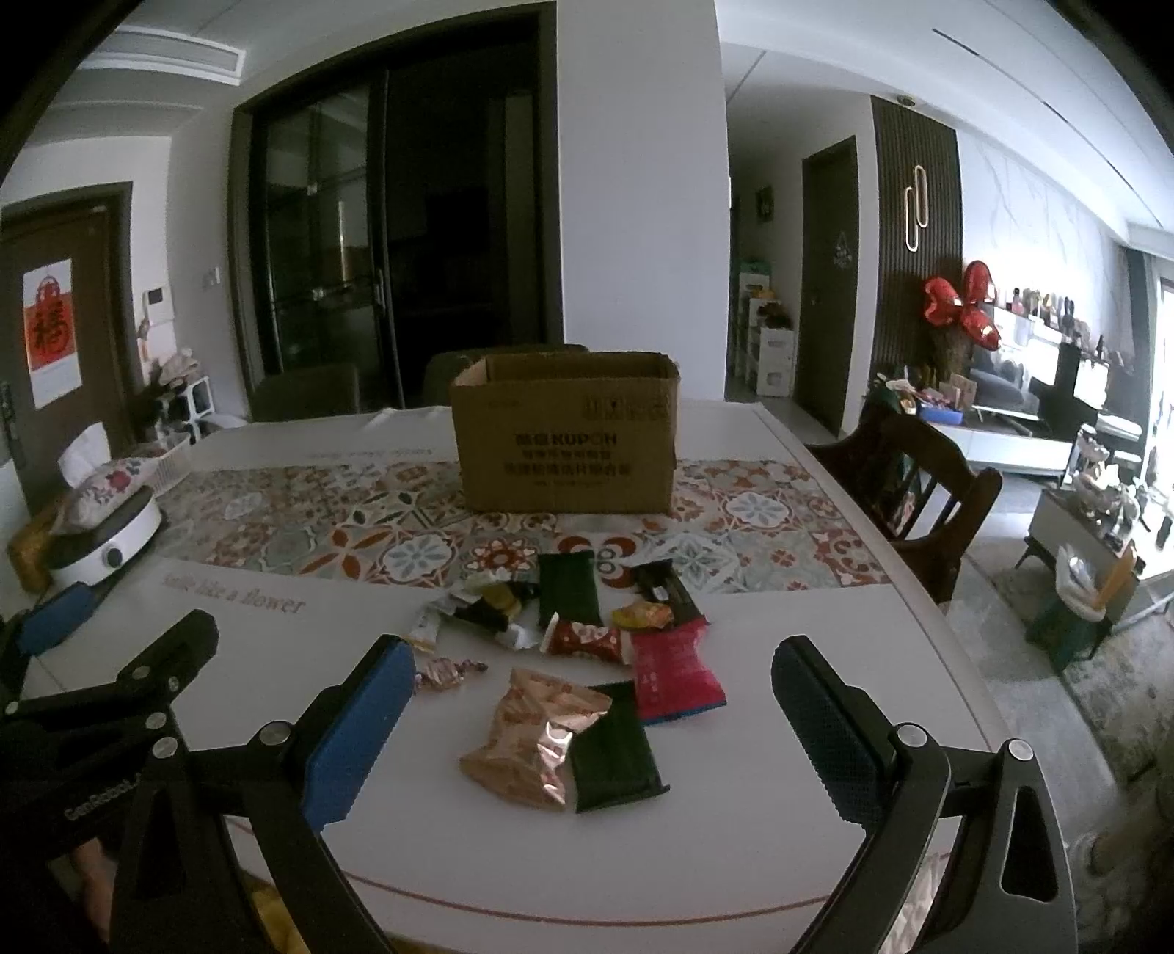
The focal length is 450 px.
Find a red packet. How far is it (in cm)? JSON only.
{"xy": [674, 684], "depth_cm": 26.7}
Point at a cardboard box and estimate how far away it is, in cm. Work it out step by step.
Location: (556, 432)
Edge pixels: (456, 432), (675, 432)
Span in the image = 675 − 456 = 219 px
Real span ≈ 22.2 cm
Depth = focal length × real span / span in the image = 450 × 22.2 / 219 = 45.6 cm
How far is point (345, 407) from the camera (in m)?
0.93
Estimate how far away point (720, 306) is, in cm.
146.1
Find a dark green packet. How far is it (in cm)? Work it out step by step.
Location: (569, 594)
Edge pixels: (540, 590), (595, 587)
Span in the image = √((595 − 540)² + (590 − 587)²) = 55 px
Real span ≈ 4.6 cm
Depth = focal length × real span / span in the image = 450 × 4.6 / 55 = 37.6 cm
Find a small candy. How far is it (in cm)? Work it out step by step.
Location: (642, 614)
Edge pixels: (612, 614), (673, 614)
Span in the image = 673 − 612 = 61 px
Real span ≈ 4.6 cm
Depth = focal length × real span / span in the image = 450 × 4.6 / 61 = 33.9 cm
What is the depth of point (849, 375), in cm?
246.6
